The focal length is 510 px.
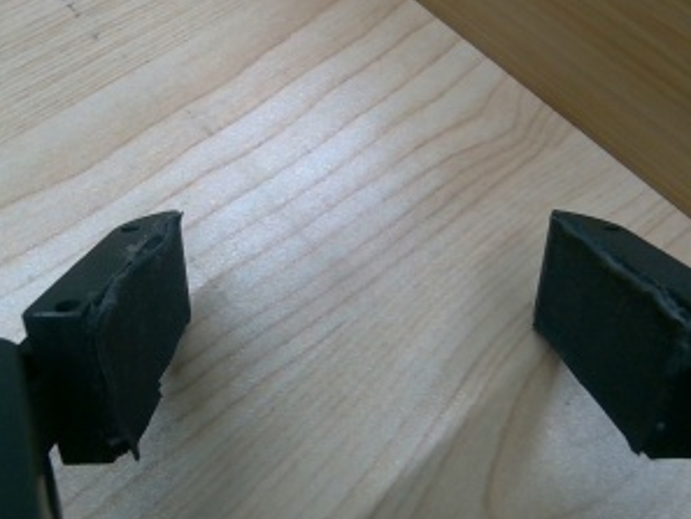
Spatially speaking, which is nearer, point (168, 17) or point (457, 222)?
point (457, 222)

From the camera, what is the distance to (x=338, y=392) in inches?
3.76

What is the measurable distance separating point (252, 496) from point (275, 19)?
0.12m

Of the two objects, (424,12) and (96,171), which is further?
(424,12)

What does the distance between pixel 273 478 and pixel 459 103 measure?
9.5 cm

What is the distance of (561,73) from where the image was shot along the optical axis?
118 millimetres

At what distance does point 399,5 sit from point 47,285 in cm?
11.4

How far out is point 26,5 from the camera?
0.445ft

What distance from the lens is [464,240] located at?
11.0 cm

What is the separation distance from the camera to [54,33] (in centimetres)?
13.1

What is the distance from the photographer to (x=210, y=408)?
0.306 feet

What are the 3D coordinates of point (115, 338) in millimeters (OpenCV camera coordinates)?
(-31, 10, 66)

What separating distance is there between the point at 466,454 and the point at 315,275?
0.04 m

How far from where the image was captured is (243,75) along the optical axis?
12.7cm

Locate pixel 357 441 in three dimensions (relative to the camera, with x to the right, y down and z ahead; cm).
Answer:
(0.2, 3.3, 9.2)

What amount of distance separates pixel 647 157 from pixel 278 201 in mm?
83

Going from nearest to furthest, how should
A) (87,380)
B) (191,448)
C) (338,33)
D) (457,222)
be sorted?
(87,380) < (191,448) < (457,222) < (338,33)

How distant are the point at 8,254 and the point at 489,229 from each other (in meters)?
0.10

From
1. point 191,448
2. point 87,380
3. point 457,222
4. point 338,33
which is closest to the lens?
point 87,380

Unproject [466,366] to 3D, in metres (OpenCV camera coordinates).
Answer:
(0.023, 0.021, 0.099)

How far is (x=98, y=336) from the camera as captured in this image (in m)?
0.06

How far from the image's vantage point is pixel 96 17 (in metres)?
0.13

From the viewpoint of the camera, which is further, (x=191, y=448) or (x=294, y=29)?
(x=294, y=29)
